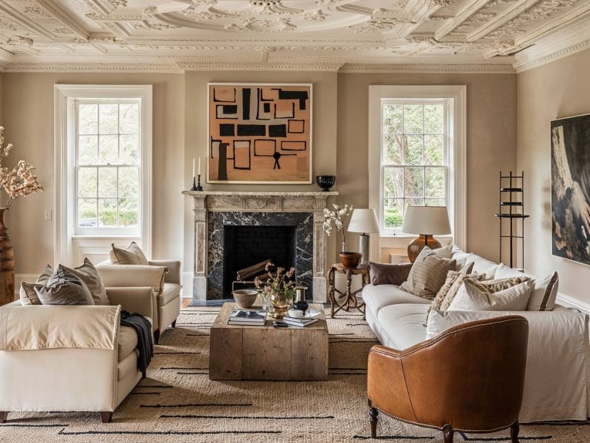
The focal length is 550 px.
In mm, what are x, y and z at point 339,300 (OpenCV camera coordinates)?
(526, 932, 6539)

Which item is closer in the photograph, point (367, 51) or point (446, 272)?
point (446, 272)

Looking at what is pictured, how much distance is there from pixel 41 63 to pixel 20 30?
4.42ft

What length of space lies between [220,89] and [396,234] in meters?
2.75

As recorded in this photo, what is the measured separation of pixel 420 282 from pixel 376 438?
2039 mm

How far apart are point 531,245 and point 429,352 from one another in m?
4.28

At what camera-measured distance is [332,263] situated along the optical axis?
6.72 metres

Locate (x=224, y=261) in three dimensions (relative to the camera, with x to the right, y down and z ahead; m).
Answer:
(-0.86, 0.48, 6.71)

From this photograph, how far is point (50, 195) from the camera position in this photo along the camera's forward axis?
6.68m

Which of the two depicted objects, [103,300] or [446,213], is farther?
[446,213]

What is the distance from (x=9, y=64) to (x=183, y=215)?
2.76m

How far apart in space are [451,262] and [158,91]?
4044 mm

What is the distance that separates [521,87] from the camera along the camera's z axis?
6631 millimetres

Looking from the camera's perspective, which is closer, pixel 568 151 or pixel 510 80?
pixel 568 151

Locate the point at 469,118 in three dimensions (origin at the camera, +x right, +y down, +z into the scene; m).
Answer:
(2.10, -1.24, 6.74)

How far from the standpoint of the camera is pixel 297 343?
3877mm

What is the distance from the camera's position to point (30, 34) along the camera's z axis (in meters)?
5.45

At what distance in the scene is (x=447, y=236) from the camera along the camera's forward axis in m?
6.84

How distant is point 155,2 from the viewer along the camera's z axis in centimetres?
474

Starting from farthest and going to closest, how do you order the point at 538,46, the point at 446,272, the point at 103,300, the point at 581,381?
the point at 538,46, the point at 446,272, the point at 103,300, the point at 581,381

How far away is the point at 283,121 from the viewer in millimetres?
6616

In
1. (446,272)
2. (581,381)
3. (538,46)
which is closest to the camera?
(581,381)

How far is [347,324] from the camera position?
5.46 m
